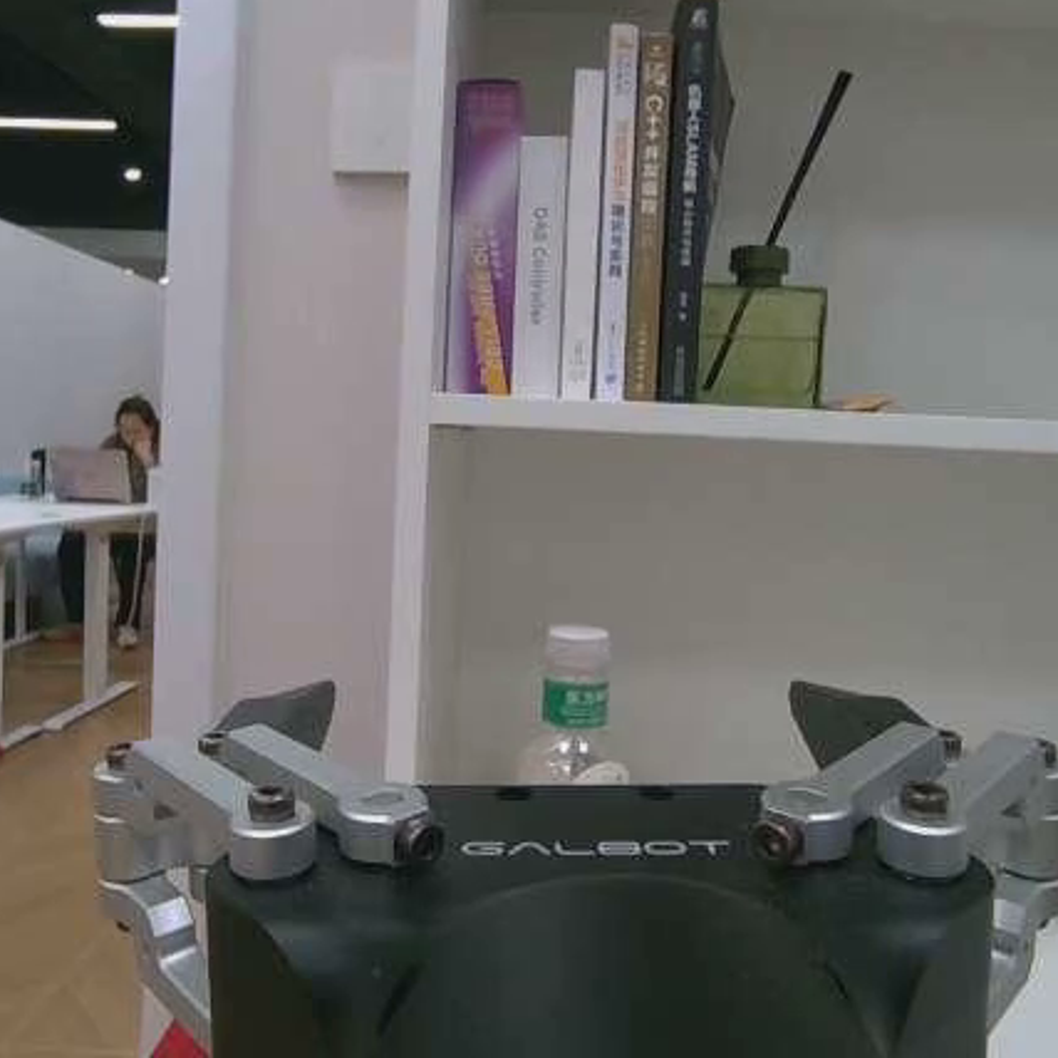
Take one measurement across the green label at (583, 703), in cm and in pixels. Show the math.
Physical size ≈ 4.0 cm
Endpoints: (543, 703), (608, 703)
Size in the image = 608 - 543 = 65 px
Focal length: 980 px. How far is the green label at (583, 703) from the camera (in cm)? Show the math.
Distance = focal length * physical size / size in the image = 980 * 4.0 / 65 = 60.3 cm
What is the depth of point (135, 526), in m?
3.637
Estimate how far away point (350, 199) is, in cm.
81.1
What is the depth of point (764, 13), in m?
0.766
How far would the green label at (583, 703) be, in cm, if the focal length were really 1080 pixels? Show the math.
Distance = focal length * physical size / size in the image = 1080 * 4.0 / 65 = 66.5 cm
